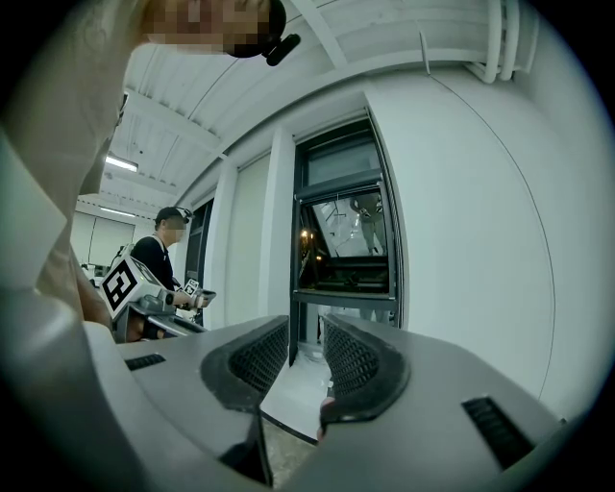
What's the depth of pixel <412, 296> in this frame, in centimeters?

Somewhere near 49.4 cm.

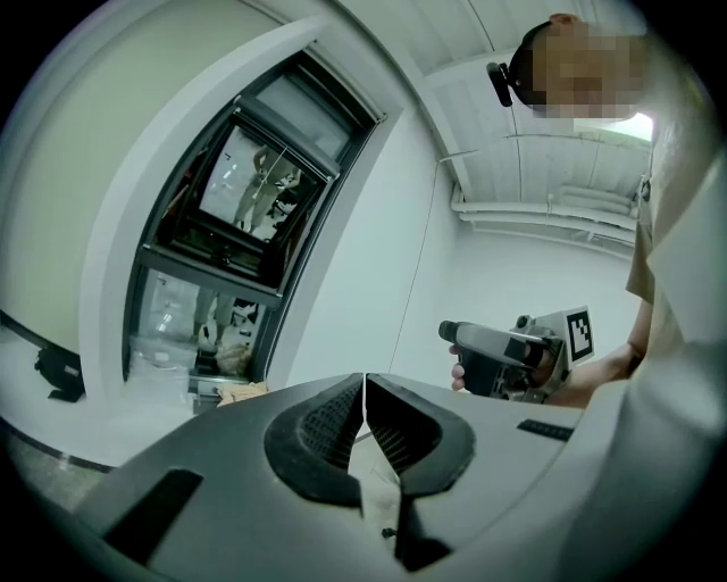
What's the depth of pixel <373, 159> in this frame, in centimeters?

Somewhere near 85.2 cm.

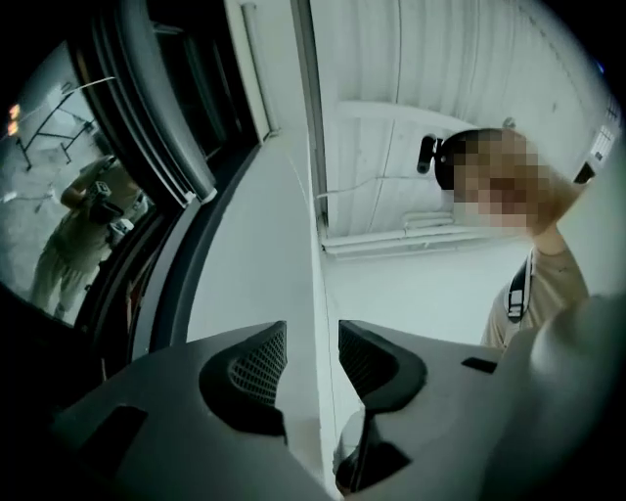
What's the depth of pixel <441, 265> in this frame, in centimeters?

Somewhere near 176.6 cm.

